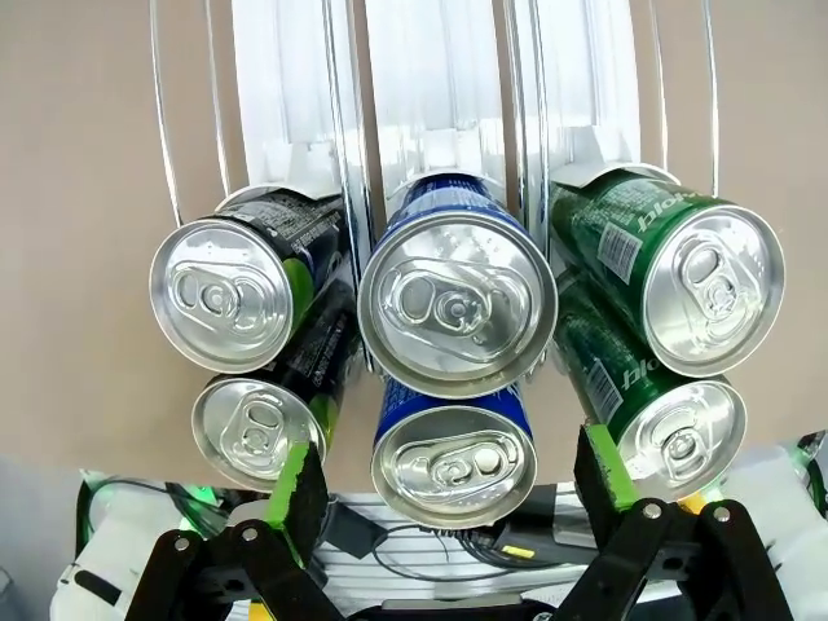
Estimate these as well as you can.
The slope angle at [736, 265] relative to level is 9°.
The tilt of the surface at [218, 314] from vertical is 84°.
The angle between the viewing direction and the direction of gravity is 22°.
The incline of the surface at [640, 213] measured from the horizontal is 89°.
